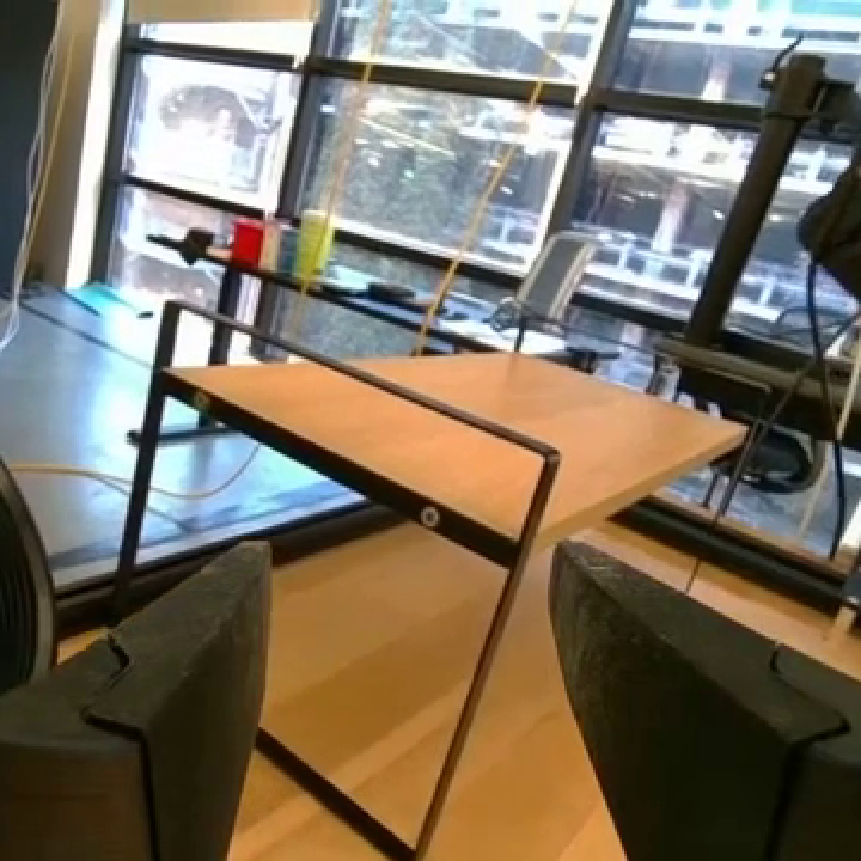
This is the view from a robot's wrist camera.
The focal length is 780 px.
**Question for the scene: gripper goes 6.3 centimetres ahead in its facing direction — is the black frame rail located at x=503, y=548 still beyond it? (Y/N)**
Y.

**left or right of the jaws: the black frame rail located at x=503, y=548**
Right.

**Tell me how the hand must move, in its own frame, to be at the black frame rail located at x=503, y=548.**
5.0 centimetres right, 6.9 centimetres down, 13.7 centimetres forward.

